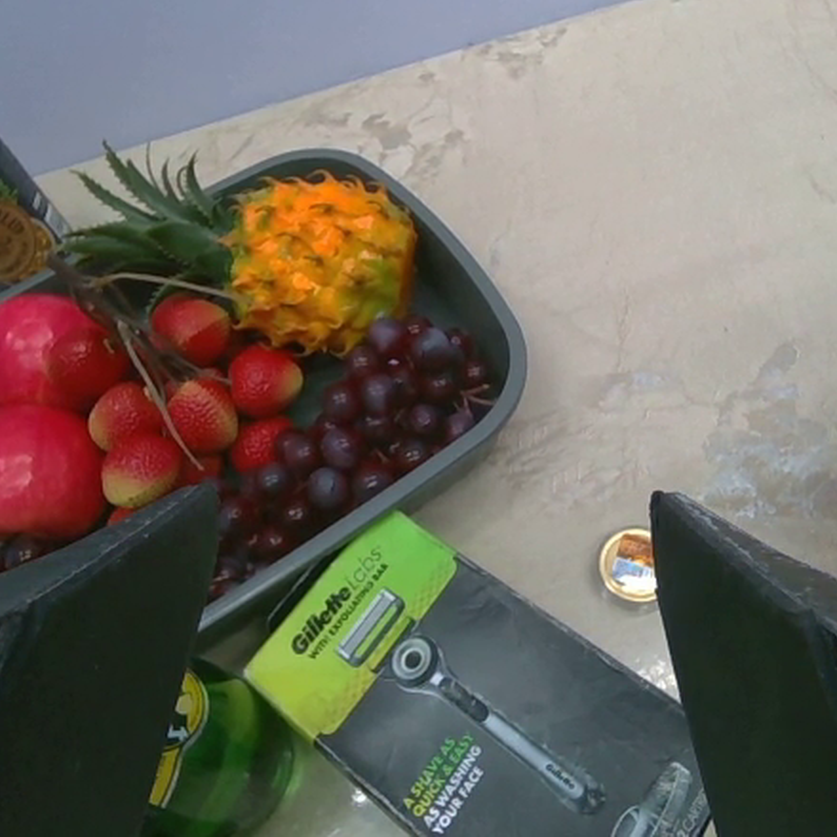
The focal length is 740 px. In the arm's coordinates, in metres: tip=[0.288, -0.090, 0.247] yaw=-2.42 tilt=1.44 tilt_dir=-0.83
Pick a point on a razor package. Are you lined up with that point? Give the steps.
Razor package: at (480, 704)
Where the gripper would land if it went straight down: (511, 700)
Gap right in the picture ≈ -0.013 m
Gap up in the picture ≈ -0.002 m
Picture right, in the arm's axes = (cos(yaw), sin(yaw)) = (cos(-2.42), sin(-2.42)) = (-0.751, -0.661)
Picture up, in the arm's axes = (-sin(yaw), cos(yaw)) = (0.661, -0.751)
Move = gap right × picture right + gap up × picture up = -0.013 × (-0.751, -0.661) + (-0.002) × (0.661, -0.751) = (0.008, 0.010) m
Goal = tip + move = (0.288, -0.090) + (0.008, 0.010) = (0.296, -0.080) m
Length of the move = √(0.008² + 0.010²) = 0.013 m
Lined up (within 0.02 m)? 0.013 < 0.02, so yes
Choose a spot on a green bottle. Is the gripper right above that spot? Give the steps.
Green bottle: at (214, 763)
Where the gripper would land if it went straight down: (511, 700)
Gap right in the picture ≈ -0.105 m
Gap up in the picture ≈ -0.027 m
Picture right, in the arm's axes = (cos(yaw), sin(yaw)) = (cos(-2.42), sin(-2.42)) = (-0.751, -0.661)
Picture up, in the arm's axes = (-sin(yaw), cos(yaw)) = (0.661, -0.751)
Move = gap right × picture right + gap up × picture up = -0.105 × (-0.751, -0.661) + (-0.027) × (0.661, -0.751) = (0.061, 0.090) m
Goal = tip + move = (0.288, -0.090) + (0.061, 0.090) = (0.349, 0.000) m
Length of the move = √(0.061² + 0.090²) = 0.109 m
Lined up (within 0.02 m)? 0.109 ≥ 0.02, so no
